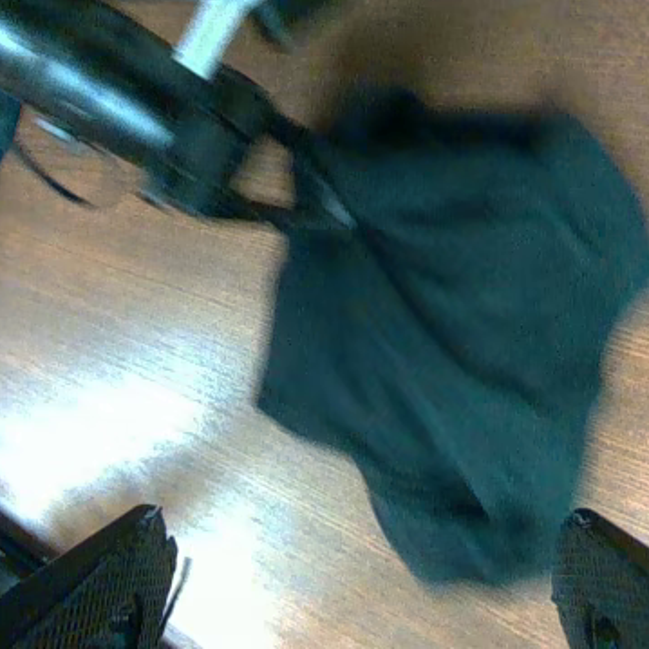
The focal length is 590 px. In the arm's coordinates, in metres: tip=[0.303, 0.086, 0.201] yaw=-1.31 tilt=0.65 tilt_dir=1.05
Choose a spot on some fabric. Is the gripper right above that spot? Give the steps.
Fabric: at (449, 308)
Going straight down, the gripper lands at: (570, 400)
Error right in the picture ≈ -0.061 m
Error up in the picture ≈ 0.044 m
Picture right, in the arm's axes = (cos(yaw), sin(yaw)) = (cos(-1.31), sin(-1.31)) = (0.258, -0.966)
Picture up, in the arm's axes = (-sin(yaw), cos(yaw)) = (0.966, 0.258)
Move = error right * picture right + error up * picture up = -0.061 * (0.258, -0.966) + 0.044 * (0.966, 0.258) = (0.027, 0.070) m
Goal = tip + move = (0.303, 0.086) + (0.027, 0.070) = (0.330, 0.156) m
Distance to move = sqrt(0.027^2 + 0.070^2) = 0.075 m
Lined up (within 0.02 m)? 0.075 >= 0.02, so no
